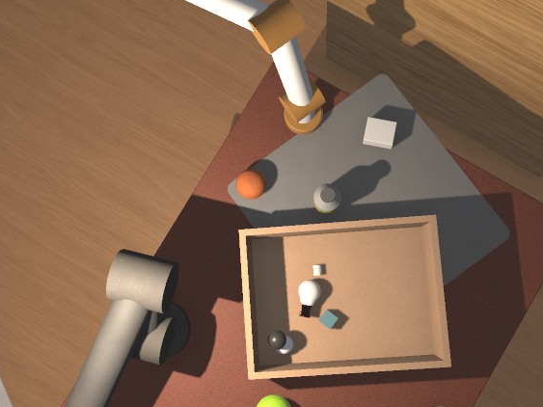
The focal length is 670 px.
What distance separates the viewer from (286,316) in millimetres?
1463

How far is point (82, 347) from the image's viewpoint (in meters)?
2.146

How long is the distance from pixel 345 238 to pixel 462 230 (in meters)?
0.254

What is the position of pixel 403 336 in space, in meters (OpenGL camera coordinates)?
(0.283, -0.284, -1.440)

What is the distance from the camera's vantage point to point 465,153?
2132 mm

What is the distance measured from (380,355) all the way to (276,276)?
0.280 metres

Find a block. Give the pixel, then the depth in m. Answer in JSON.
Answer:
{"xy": [379, 132], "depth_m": 1.456}

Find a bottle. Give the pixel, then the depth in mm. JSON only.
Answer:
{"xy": [327, 199], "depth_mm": 1368}

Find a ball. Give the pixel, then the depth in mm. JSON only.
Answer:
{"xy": [277, 339], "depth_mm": 1385}

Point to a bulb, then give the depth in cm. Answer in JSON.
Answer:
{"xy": [309, 296], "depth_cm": 142.0}

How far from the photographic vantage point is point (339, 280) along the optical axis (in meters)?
1.464

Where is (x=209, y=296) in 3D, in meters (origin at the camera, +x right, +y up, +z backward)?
(-0.136, -0.206, -1.485)

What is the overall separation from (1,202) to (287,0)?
59.14 inches

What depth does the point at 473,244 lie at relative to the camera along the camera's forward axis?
4.777 ft

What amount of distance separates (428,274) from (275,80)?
55.0 cm

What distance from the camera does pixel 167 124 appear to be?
2214 mm

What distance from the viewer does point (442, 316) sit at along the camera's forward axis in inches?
52.19

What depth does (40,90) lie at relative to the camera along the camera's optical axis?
88.97 inches

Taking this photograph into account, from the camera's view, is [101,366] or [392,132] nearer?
[101,366]

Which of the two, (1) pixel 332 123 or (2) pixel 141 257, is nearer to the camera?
(2) pixel 141 257
